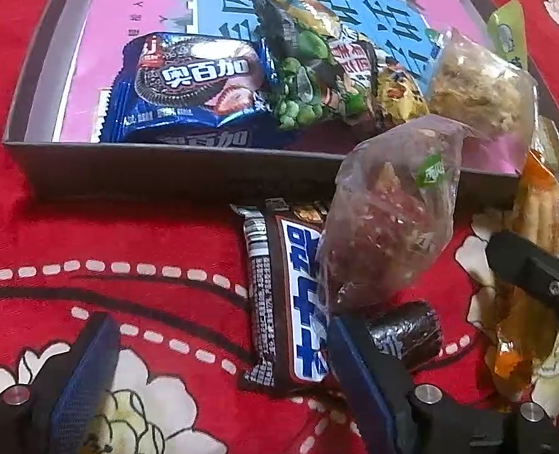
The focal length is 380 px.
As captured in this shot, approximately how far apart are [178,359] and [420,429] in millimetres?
77

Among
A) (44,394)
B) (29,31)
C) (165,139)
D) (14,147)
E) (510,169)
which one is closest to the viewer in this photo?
(44,394)

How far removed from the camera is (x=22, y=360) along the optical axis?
0.095 m

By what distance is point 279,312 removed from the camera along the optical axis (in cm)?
12.1

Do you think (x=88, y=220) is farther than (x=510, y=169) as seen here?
No

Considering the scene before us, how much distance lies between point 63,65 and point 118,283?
105mm

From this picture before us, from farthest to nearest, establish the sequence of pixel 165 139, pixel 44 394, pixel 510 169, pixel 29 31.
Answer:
pixel 510 169 > pixel 29 31 > pixel 165 139 > pixel 44 394

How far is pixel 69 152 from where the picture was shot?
10.3 centimetres

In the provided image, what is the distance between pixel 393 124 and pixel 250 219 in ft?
0.251

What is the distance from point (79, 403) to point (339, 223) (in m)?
0.087

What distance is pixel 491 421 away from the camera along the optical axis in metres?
0.073

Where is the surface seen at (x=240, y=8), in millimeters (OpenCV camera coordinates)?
(-19, -124, 188)

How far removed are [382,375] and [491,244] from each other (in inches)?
3.74

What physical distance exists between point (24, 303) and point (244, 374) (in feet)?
0.256

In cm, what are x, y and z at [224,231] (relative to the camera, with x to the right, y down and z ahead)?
(-2.0, 0.2, 13.5)

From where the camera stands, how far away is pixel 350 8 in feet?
0.701

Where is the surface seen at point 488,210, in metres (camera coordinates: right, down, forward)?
(0.114, -0.008, 0.182)

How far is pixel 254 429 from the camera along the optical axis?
0.111 meters

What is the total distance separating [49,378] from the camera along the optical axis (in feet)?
0.239

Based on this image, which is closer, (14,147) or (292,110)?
(14,147)

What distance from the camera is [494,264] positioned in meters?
0.146

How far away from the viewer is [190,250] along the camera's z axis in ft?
0.424

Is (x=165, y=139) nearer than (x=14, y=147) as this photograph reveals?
No
